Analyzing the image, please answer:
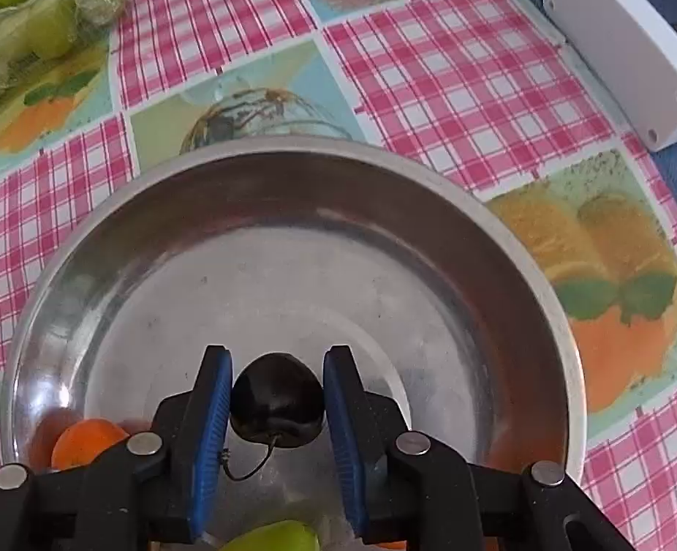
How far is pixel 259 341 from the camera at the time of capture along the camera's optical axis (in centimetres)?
18.8

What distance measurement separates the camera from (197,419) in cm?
9.0

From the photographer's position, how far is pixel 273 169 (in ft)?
0.60

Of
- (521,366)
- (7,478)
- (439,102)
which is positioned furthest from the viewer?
(439,102)

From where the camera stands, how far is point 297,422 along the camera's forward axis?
0.12m

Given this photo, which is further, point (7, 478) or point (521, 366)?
point (521, 366)

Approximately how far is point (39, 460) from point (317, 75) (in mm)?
237

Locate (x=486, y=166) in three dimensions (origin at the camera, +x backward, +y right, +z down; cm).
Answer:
(-20.0, 7.1, -5.0)

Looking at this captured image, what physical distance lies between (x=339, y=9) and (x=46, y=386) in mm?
258

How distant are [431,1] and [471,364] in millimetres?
204

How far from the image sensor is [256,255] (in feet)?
0.65

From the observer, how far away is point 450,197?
163 millimetres

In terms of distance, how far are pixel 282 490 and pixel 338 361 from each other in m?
0.09

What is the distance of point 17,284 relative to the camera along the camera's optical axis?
0.680 feet

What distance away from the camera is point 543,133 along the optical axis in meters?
0.20

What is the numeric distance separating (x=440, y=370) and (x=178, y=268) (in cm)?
12.5

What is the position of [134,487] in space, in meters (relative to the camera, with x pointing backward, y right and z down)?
(-0.068, -0.035, 0.039)

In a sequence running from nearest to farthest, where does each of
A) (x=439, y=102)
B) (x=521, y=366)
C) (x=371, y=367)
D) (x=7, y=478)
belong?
(x=7, y=478) → (x=521, y=366) → (x=371, y=367) → (x=439, y=102)

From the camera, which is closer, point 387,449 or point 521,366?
point 387,449

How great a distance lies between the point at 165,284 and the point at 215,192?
5.0cm

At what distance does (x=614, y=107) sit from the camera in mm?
203

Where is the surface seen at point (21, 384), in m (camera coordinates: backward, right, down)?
(-0.160, -0.139, 0.052)

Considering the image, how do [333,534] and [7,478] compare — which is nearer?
[7,478]
